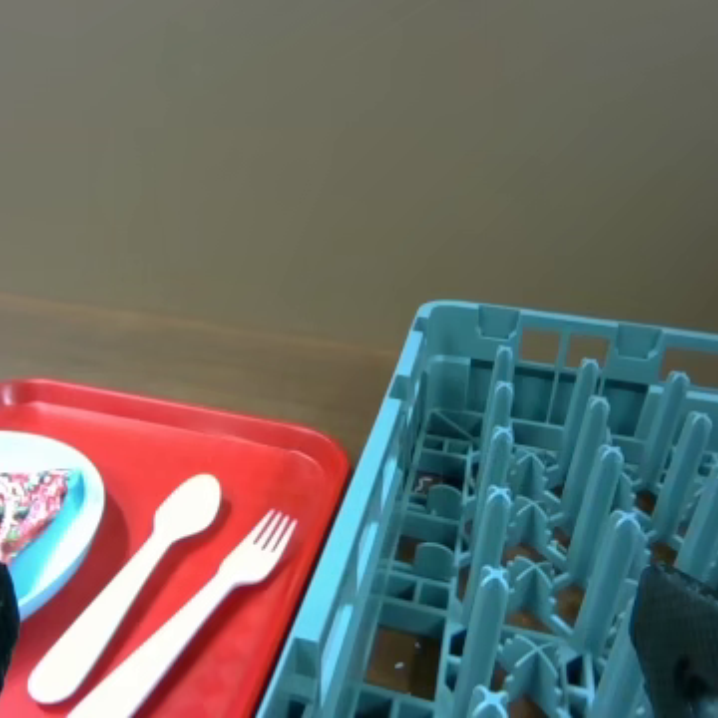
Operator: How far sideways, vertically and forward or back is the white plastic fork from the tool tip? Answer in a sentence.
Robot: In the end effector's own frame, reaching the white plastic fork takes a move of 8.7 cm left, 17.3 cm down and 12.0 cm forward.
